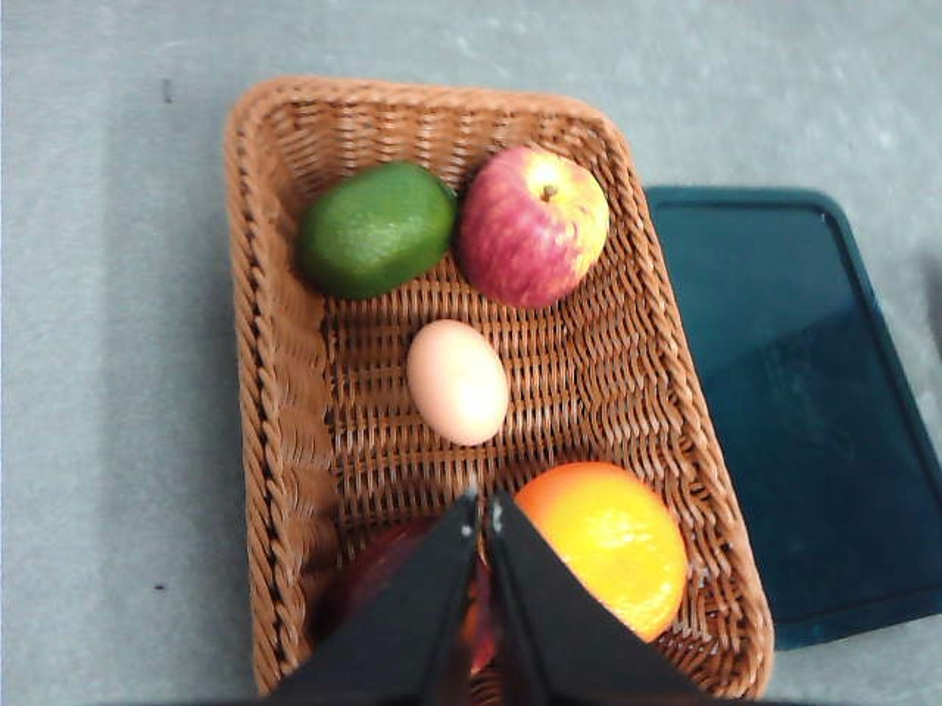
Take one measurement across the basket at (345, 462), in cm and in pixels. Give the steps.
Physical span ≈ 19.7 cm
Edge pixels: (240, 402), (694, 376)
Span in pixels = √((694 − 240)² + (402 − 376)²) = 455 px
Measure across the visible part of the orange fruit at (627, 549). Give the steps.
Physical span ≈ 7.1 cm
Edge pixels: (559, 467), (677, 609)
Span in pixels = √((677 − 559)² + (609 − 467)²) = 185 px
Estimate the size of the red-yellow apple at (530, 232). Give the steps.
Physical span ≈ 7.6 cm
Edge pixels: (507, 303), (557, 154)
Span in pixels = √((557 − 507)² + (303 − 154)²) = 157 px
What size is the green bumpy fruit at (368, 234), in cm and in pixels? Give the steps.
Physical span ≈ 8.1 cm
Edge pixels: (302, 270), (452, 190)
Span in pixels = √((452 − 302)² + (270 − 190)²) = 170 px
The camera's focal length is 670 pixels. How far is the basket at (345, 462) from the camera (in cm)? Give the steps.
Distance = focal length × physical span ÷ span in pixels = 670 × 19.7 ÷ 455 = 29.0 cm
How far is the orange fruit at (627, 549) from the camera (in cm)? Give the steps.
Distance = focal length × physical span ÷ span in pixels = 670 × 7.1 ÷ 185 = 25.7 cm
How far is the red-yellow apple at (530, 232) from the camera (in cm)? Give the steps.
Distance = focal length × physical span ÷ span in pixels = 670 × 7.6 ÷ 157 = 32.4 cm
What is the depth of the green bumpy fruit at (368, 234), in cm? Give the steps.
Distance = focal length × physical span ÷ span in pixels = 670 × 8.1 ÷ 170 = 31.9 cm
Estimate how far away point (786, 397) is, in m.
0.395
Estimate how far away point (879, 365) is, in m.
0.424
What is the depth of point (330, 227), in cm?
29.0
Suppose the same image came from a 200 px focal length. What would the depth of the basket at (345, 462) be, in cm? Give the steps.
Distance = focal length × physical span ÷ span in pixels = 200 × 19.7 ÷ 455 = 8.7 cm
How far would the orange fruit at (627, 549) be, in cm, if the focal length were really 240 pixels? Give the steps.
Distance = focal length × physical span ÷ span in pixels = 240 × 7.1 ÷ 185 = 9.2 cm
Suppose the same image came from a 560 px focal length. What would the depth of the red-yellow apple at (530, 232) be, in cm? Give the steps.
Distance = focal length × physical span ÷ span in pixels = 560 × 7.6 ÷ 157 = 27.1 cm
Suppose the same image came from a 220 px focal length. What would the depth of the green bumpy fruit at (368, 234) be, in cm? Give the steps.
Distance = focal length × physical span ÷ span in pixels = 220 × 8.1 ÷ 170 = 10.5 cm
